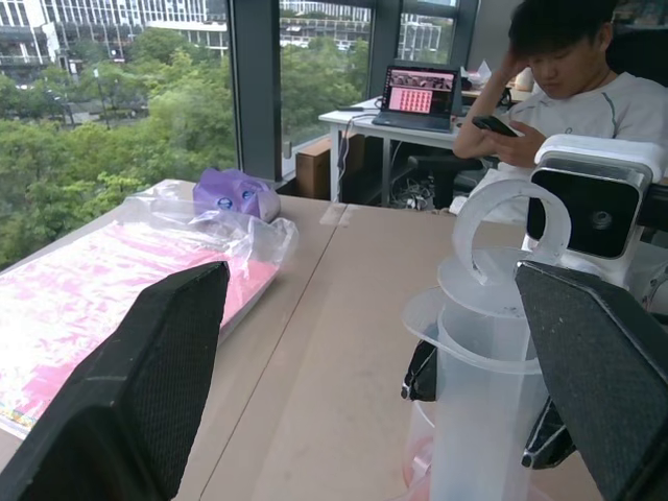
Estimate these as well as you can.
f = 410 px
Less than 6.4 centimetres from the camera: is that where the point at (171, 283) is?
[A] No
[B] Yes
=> [A]
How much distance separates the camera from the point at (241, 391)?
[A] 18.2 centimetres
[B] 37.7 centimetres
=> [B]
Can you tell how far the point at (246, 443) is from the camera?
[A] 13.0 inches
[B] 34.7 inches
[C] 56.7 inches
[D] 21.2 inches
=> [A]
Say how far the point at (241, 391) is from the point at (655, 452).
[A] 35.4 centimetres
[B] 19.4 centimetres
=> [A]
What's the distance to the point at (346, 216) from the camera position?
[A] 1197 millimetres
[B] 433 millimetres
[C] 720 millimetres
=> [C]
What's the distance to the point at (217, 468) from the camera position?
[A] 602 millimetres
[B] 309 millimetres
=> [B]
